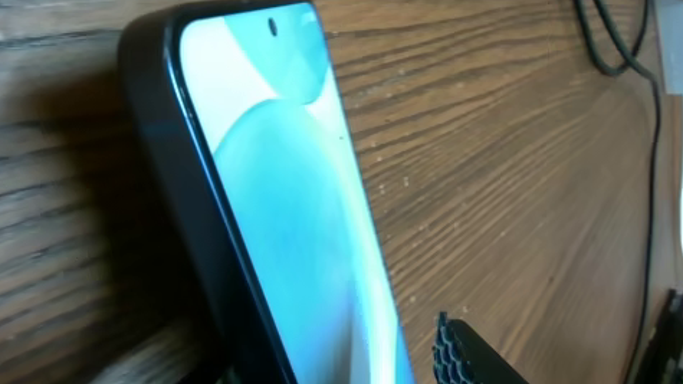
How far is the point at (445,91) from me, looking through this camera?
It's about 17 centimeters away.
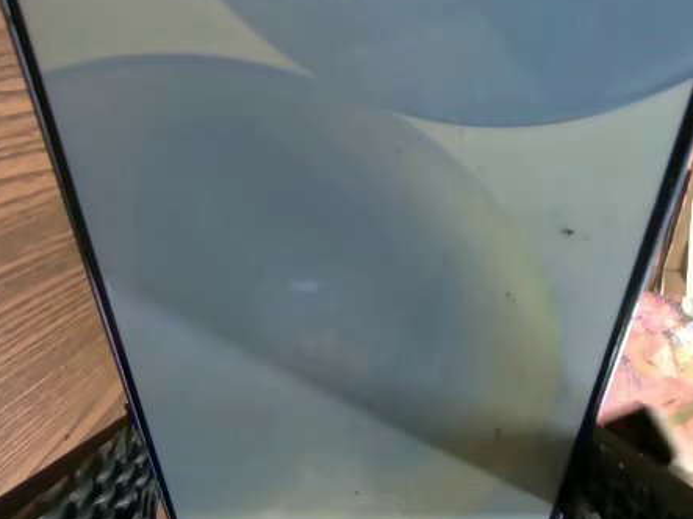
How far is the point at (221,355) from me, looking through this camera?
It's about 7 centimeters away.
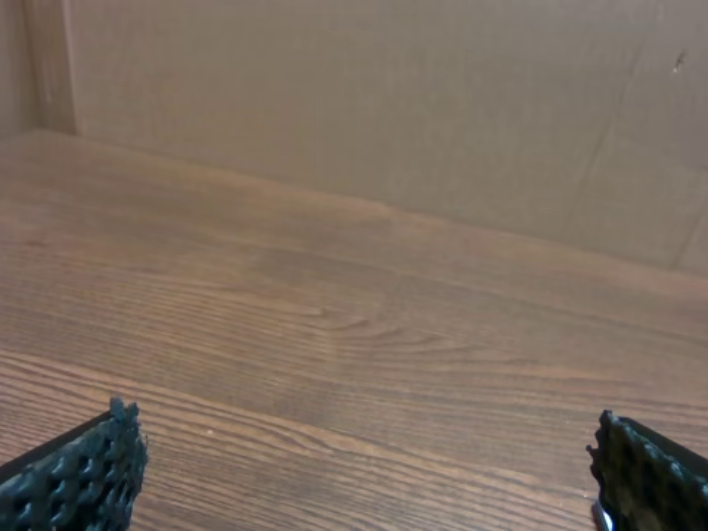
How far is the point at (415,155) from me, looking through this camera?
It's about 59 centimeters away.
